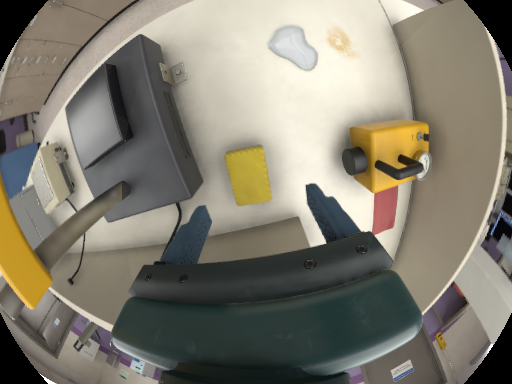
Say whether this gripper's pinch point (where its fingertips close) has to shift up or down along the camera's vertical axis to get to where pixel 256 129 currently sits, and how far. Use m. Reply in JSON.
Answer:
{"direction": "up", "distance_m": 0.108}

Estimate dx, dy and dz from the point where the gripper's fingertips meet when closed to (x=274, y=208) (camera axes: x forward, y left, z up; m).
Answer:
(0.158, -0.034, -0.019)

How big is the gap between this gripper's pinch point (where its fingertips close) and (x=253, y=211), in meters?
0.162

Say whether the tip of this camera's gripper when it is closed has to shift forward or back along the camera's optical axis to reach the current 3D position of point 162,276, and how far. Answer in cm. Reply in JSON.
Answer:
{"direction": "back", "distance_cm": 9.1}

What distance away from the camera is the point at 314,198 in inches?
4.70

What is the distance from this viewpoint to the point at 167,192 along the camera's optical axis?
0.214m

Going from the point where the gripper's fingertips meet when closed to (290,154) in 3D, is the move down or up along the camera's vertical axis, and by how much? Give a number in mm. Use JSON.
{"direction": "up", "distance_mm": 72}

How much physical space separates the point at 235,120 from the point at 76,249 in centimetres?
85.3

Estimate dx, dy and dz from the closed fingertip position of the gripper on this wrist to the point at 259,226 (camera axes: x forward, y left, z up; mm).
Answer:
(168, -7, -54)

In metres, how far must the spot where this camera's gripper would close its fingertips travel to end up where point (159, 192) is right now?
0.150

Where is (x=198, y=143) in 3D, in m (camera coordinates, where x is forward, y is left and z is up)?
(0.260, 0.094, 0.079)

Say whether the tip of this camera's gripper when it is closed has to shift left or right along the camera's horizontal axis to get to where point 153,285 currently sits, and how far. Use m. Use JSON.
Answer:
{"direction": "left", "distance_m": 0.044}

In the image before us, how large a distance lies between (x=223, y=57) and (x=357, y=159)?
0.254 metres

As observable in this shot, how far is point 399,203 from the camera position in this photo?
0.308 meters

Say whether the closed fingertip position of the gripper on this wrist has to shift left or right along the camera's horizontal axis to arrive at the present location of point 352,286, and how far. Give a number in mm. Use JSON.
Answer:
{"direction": "right", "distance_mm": 29}

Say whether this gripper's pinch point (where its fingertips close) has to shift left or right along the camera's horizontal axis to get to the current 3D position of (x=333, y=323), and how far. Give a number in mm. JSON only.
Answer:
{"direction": "right", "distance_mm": 20}

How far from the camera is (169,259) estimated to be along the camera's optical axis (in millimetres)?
89

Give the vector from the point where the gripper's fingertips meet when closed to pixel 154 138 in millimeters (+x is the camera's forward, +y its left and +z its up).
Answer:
(31, 129, 79)

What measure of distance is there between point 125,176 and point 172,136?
0.101m

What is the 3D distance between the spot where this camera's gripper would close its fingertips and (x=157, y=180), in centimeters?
14.8
